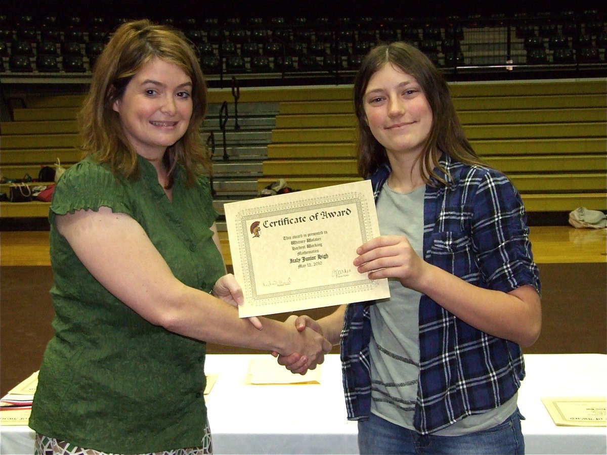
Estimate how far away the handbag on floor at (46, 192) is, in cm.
954.7
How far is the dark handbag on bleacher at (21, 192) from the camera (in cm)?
957.0
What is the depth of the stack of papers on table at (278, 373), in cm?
212.7
